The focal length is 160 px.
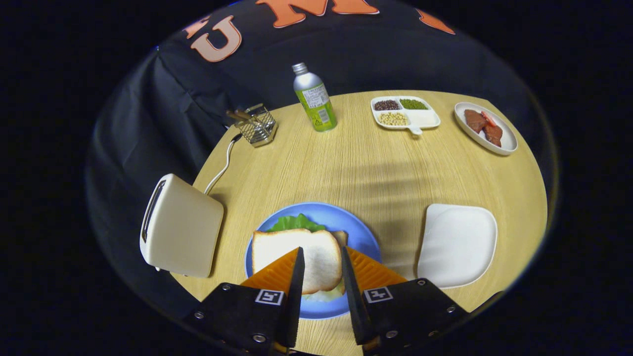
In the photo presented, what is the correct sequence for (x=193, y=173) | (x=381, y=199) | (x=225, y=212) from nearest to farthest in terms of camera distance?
1. (x=381, y=199)
2. (x=225, y=212)
3. (x=193, y=173)

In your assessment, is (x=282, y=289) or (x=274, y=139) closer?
(x=282, y=289)

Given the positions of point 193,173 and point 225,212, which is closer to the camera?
point 225,212

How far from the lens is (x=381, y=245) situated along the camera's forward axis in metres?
0.203

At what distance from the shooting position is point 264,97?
2.176 ft

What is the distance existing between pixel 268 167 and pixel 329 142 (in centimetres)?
16.1

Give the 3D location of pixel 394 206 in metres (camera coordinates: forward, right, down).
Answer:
(0.229, 0.113, 0.040)

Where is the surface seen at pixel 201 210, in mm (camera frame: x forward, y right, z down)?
(260, -244, 62)

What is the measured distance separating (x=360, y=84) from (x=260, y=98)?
0.505m

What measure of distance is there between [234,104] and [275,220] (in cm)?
93.0

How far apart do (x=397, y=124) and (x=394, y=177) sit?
0.144m

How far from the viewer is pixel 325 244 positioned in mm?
179

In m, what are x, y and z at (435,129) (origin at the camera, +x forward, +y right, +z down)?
(0.276, 0.256, -0.141)

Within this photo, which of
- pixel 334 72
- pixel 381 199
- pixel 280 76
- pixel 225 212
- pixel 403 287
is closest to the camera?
pixel 403 287

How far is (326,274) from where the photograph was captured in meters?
0.159

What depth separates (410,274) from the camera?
162 mm

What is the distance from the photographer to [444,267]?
0.457ft

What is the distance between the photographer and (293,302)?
6.9 cm

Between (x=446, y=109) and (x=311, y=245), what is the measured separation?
496mm

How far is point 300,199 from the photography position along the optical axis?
29.5cm

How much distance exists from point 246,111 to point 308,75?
0.854 feet

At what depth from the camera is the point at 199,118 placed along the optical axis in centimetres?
69.3
